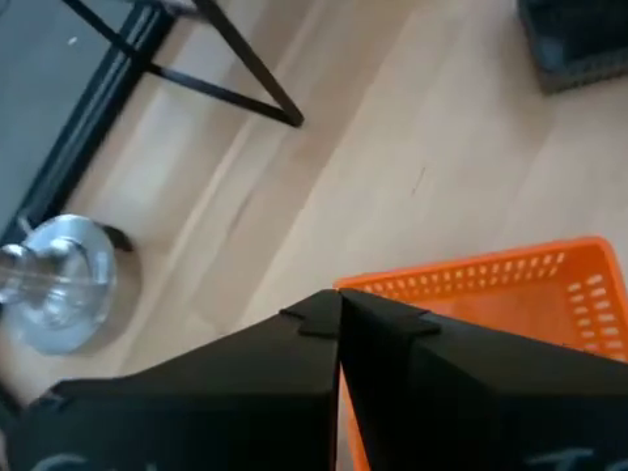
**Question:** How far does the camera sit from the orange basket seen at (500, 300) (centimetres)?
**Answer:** It's roughly 28.4 centimetres from the lens.

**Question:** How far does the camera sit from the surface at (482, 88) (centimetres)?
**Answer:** It's roughly 32.3 centimetres from the lens.

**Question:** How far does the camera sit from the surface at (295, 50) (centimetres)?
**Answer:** It's roughly 38.3 centimetres from the lens.

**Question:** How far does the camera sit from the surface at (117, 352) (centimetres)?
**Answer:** It's roughly 36.3 centimetres from the lens.

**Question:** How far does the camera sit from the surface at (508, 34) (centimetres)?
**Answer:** It's roughly 32.7 centimetres from the lens.

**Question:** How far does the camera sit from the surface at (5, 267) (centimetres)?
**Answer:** It's roughly 29.9 centimetres from the lens.

